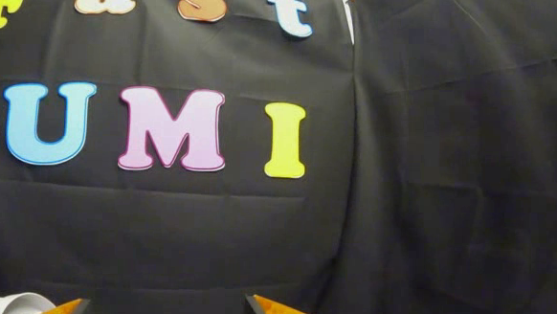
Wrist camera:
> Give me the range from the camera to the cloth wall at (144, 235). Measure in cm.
86.7 cm
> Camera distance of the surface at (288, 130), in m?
1.149 m
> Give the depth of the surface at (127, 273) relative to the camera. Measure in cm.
83.0 cm
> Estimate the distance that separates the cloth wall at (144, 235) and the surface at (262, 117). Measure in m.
0.612 m
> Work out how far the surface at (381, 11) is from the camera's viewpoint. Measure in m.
1.200 m
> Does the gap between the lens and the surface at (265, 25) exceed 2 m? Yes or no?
No
